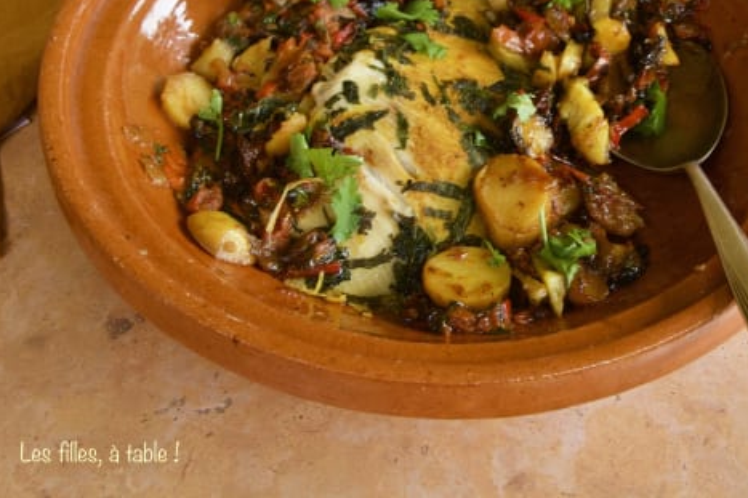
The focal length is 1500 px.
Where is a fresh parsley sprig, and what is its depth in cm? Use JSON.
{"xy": [332, 181], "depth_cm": 56.7}
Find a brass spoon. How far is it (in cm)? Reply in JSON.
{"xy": [740, 255], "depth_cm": 52.1}
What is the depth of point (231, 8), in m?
0.653
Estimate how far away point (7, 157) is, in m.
0.659
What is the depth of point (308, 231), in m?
0.565
